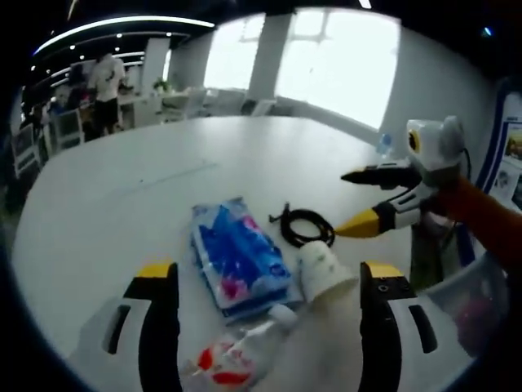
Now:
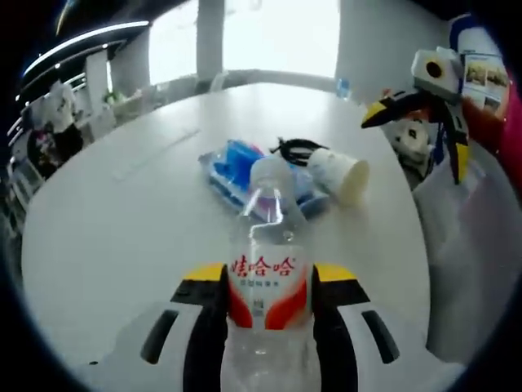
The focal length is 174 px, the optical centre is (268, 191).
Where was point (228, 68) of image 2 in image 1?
[279, 94]
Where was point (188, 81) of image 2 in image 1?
[237, 95]
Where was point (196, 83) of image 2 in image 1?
[245, 100]
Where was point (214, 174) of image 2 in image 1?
[197, 236]
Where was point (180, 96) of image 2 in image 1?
[224, 110]
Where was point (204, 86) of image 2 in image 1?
[251, 105]
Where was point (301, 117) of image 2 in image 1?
[327, 175]
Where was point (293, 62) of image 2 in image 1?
[342, 104]
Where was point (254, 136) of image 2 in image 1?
[265, 192]
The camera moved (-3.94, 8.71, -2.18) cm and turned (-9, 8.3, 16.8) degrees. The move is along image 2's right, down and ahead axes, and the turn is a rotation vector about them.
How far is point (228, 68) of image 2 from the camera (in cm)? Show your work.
In image 1: (279, 94)
Lens distortion: too large to triangulate
Depth by eye ≈ 226.5 cm
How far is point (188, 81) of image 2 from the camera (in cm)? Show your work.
In image 1: (237, 95)
Lens distortion: too large to triangulate
Depth by eye ≈ 192.6 cm
